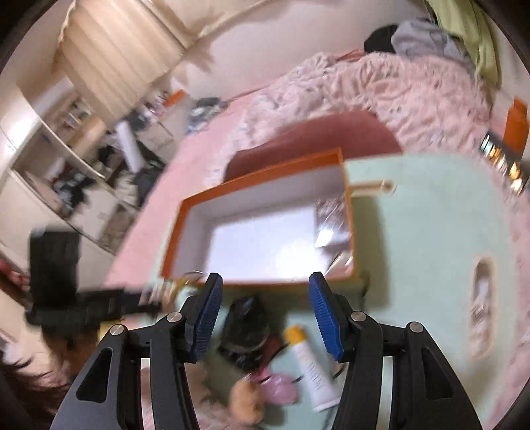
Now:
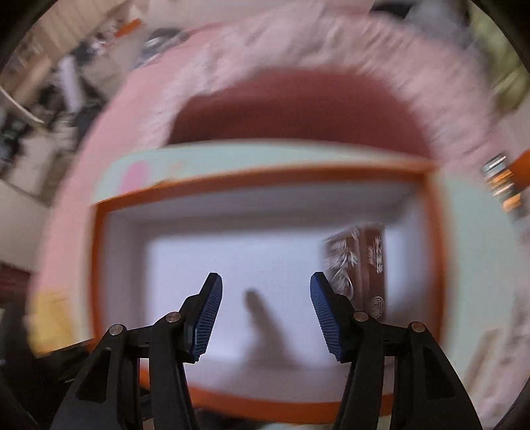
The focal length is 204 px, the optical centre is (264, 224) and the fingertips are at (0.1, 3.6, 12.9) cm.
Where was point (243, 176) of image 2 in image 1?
[266, 171]
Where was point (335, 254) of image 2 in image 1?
[324, 220]
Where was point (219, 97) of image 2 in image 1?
[259, 147]
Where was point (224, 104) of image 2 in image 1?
[262, 151]
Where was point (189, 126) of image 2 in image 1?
[234, 170]
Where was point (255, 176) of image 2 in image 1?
[273, 170]
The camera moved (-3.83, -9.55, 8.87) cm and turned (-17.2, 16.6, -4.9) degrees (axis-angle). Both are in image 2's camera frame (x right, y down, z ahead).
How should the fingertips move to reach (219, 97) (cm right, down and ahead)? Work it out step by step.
In image 1: (259, 147)
Lens distortion: too large to triangulate
Depth by eye ≈ 18.1 cm
Right of the camera ≈ -4.8 cm
Down from the camera ≈ -13.5 cm
Offset = (right, down, depth) - fingertips = (-4.8, -13.5, 18.1) - (0.1, 3.6, 12.9) = (-4.9, -17.1, 5.2) cm
Would closing now pinch that exact spot? no
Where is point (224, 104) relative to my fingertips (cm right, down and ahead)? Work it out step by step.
In image 1: (262, 151)
Lens distortion: too large to triangulate
Depth by eye ≈ 17.2 cm
Right of the camera ≈ -3.9 cm
Down from the camera ≈ -11.7 cm
Offset = (right, down, depth) - fingertips = (-3.9, -11.7, 17.2) - (0.1, 3.6, 12.9) = (-4.0, -15.3, 4.3) cm
Would closing now pinch that exact spot? no
